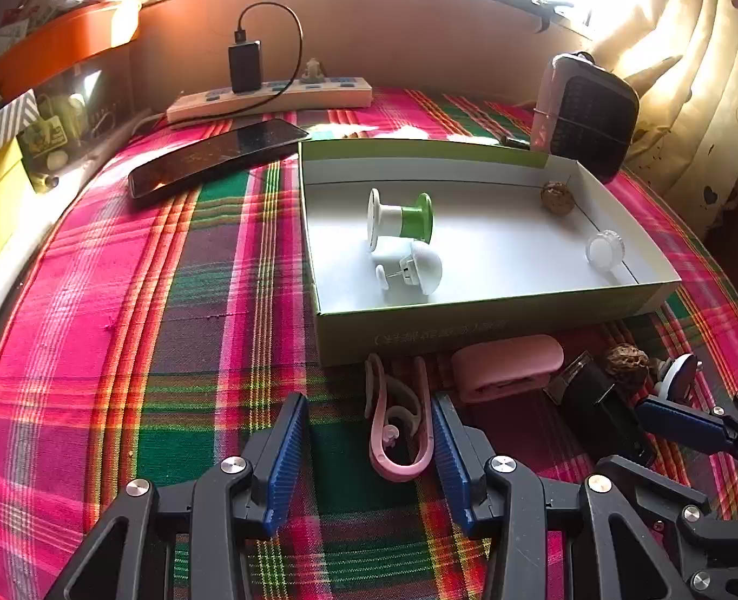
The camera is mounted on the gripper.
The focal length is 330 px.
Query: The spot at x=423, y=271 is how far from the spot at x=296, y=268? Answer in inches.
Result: The distance is about 2.7 inches.
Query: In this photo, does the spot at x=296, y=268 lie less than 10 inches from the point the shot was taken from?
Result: yes
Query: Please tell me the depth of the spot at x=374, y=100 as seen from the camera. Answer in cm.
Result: 39.0 centimetres from the camera.
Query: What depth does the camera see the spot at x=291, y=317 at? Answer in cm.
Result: Around 15.3 centimetres.
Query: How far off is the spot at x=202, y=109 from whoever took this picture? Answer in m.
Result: Depth: 0.313 metres.
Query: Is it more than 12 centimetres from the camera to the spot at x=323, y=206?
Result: yes
